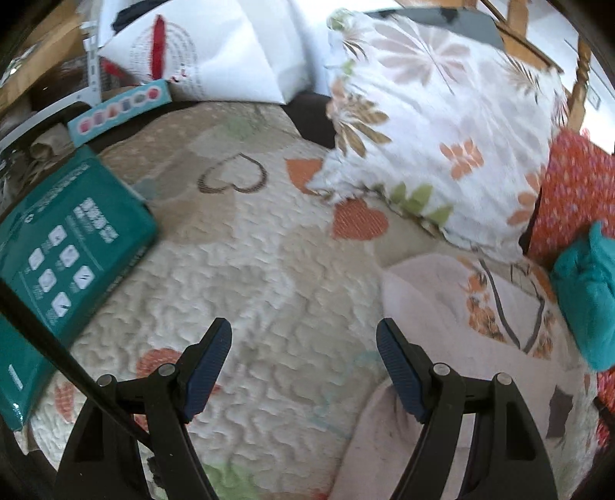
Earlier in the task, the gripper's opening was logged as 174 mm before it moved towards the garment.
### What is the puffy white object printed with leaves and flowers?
A pillow

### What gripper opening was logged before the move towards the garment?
174 mm

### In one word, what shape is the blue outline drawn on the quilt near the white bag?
Heart, though its outline is brown rather than blue

### i need the depth for the heart-patterned quilt at [269, 250]
about 10.6 inches

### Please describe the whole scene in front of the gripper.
A quilt with a heart pattern is spread out, with a floral pillow and a pale pink garment lying on it towards the right. A teal-green box is on the left, with a white bag and a smaller turquoise box behind. Dark gripper fingers show along the bottom edge.

### How far away does pixel [471, 272] sit from the point where this was shot?
about 11.2 inches

